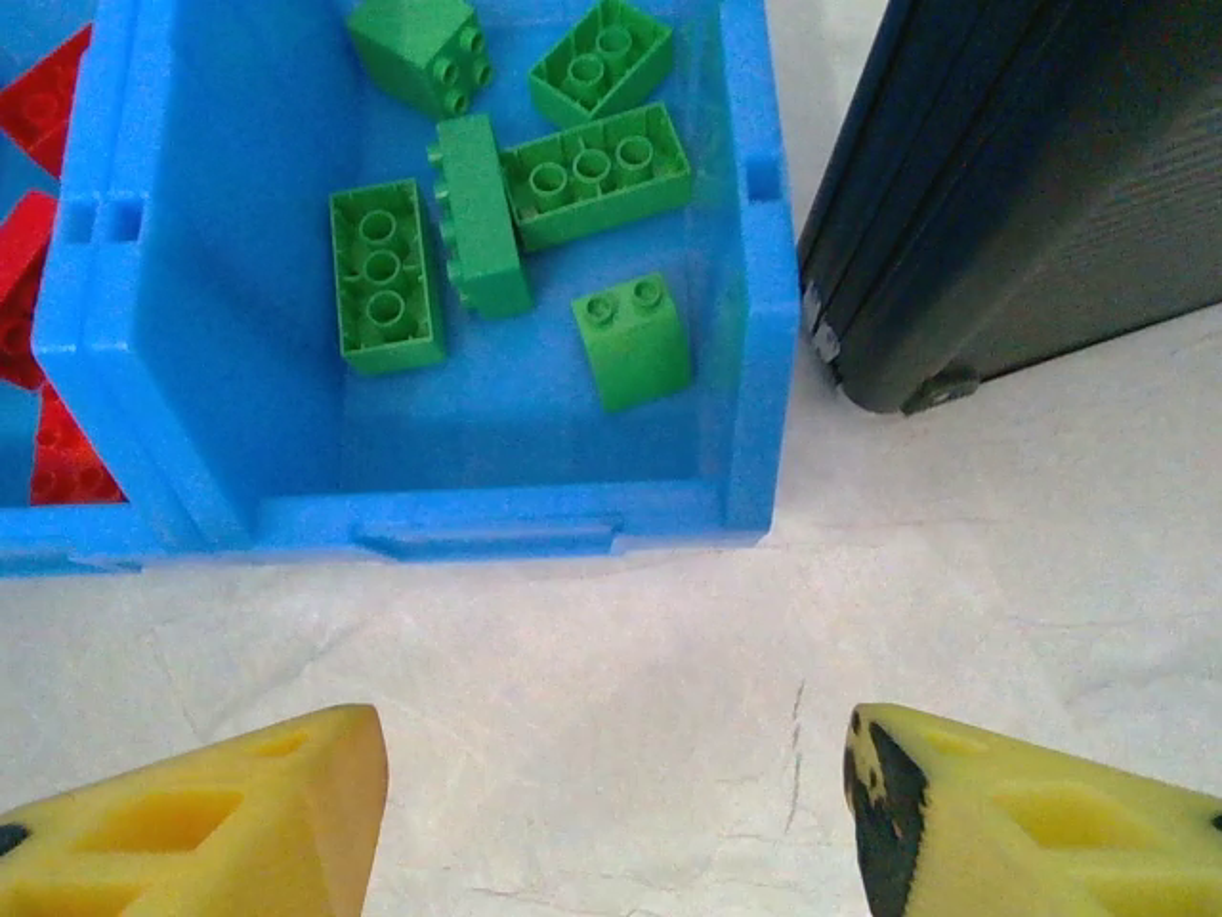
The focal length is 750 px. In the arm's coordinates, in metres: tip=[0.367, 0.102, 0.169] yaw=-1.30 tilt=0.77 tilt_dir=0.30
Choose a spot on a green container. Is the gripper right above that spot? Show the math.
Green container: at (478, 516)
Where the gripper would land: (628, 717)
Offset right in the image: about -0.041 m
Offset up in the image: about 0.055 m
Image right, in the arm's axes = (cos(yaw), sin(yaw)) = (cos(-1.30), sin(-1.30)) = (0.267, -0.964)
Image up, in the arm's axes = (-sin(yaw), cos(yaw)) = (0.964, 0.267)
Move = offset right * image right + offset up * image up = -0.041 * (0.267, -0.964) + 0.055 * (0.964, 0.267) = (0.042, 0.054) m
Target = tip + move = (0.367, 0.102) + (0.042, 0.054) = (0.409, 0.156) m
Distance to move = sqrt(0.042^2 + 0.054^2) = 0.068 m
Lined up (within 0.02 m)? 0.068 >= 0.02, so no
